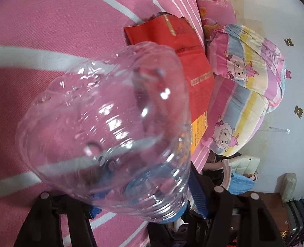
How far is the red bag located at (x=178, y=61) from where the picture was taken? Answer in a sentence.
Its depth is about 10.7 cm.

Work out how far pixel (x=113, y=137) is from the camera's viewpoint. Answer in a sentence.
Its depth is about 7.3 cm.

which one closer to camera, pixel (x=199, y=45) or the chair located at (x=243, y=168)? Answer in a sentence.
It's pixel (x=199, y=45).

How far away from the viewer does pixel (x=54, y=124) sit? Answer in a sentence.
The depth is 5.6 cm.

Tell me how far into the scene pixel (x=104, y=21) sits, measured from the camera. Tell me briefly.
Estimated at 7.3 cm.

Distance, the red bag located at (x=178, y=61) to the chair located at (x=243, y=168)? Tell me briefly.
Around 133.7 cm.

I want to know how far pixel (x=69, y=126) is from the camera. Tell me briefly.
6.3 cm.

